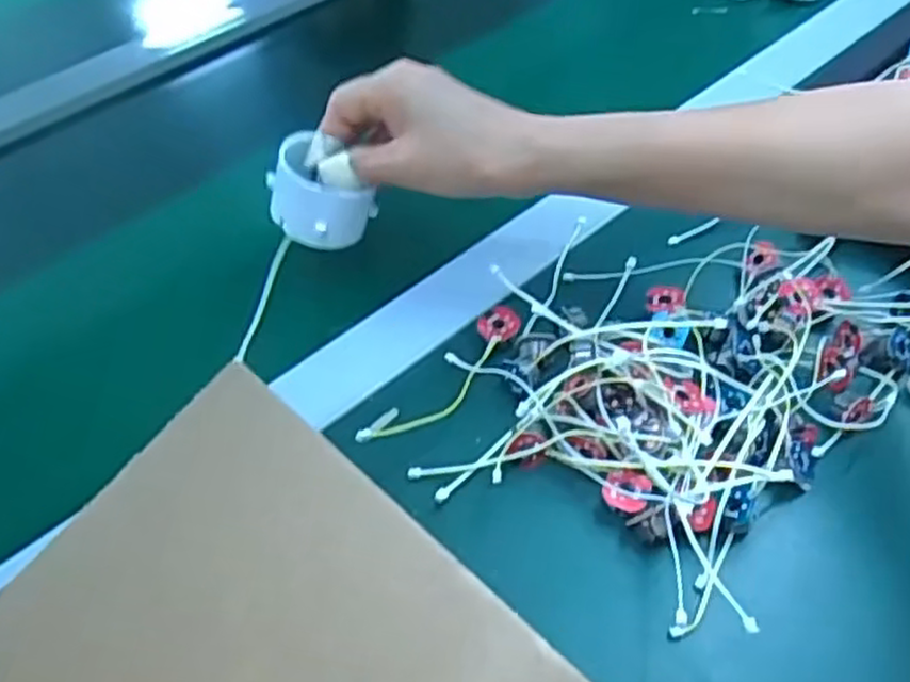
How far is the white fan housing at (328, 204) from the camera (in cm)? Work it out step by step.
Edges: (278, 150), (362, 237)
Actual size ≈ 6.2 cm
Apparent size = sqrt((362 - 278)^2 + (237 - 150)^2) = 121 px
Focal length ≈ 800 px
Distance from the camera = focal length * actual size / apparent size = 800 * 6.2 / 121 = 41.0 cm
